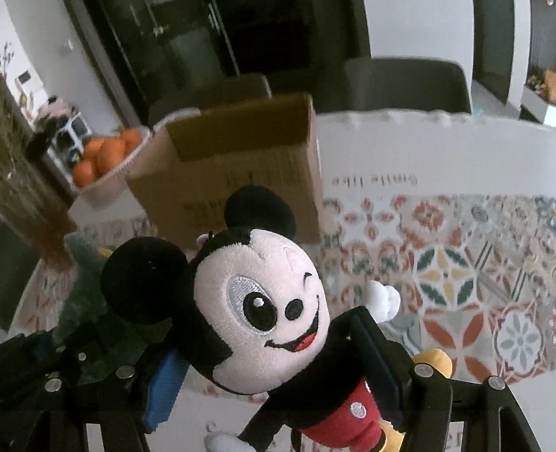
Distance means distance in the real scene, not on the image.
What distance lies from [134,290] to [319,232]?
0.903 ft

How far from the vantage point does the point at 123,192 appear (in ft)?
1.913

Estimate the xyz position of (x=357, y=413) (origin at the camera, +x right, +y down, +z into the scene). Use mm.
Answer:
(31, 70, 81)

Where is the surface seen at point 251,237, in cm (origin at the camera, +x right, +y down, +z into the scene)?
(-0.9, 0.4, 9.2)

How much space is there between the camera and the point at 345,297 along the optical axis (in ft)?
1.002

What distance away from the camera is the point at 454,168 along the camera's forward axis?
41.0 centimetres

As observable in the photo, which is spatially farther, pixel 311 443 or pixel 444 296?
pixel 444 296

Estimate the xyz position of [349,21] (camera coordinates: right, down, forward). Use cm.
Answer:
(40.3, -116.0, 117.6)

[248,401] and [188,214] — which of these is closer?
[248,401]

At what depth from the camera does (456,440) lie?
162 millimetres

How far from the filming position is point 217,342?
0.256 ft

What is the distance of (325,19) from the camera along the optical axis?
1.191 meters

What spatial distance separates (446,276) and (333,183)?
23.5 centimetres

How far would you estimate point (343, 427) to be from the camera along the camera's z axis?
79mm

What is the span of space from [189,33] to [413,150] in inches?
56.33

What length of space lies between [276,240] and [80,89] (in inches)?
81.05

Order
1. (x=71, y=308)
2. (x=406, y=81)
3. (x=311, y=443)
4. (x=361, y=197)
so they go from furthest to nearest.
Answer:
(x=406, y=81)
(x=361, y=197)
(x=311, y=443)
(x=71, y=308)

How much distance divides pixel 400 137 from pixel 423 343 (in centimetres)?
40.8

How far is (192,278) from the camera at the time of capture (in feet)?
0.283

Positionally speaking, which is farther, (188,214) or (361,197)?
(361,197)

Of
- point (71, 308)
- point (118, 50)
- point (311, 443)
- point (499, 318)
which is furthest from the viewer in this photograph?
point (118, 50)

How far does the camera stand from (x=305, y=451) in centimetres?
19.8

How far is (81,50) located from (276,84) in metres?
1.313
